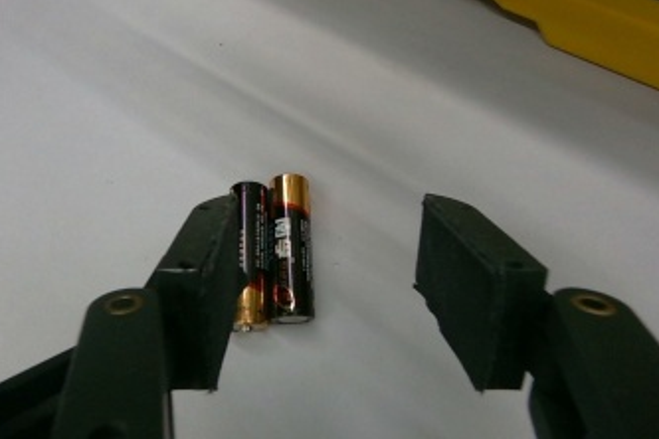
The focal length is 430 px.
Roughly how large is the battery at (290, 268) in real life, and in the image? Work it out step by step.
Real size ≈ 5.1 cm
Opposite edges: (290, 175), (290, 323)
Apparent size = 323 - 175 = 148 px
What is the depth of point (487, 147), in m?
0.163
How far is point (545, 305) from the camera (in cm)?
6.8
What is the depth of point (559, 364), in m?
0.061
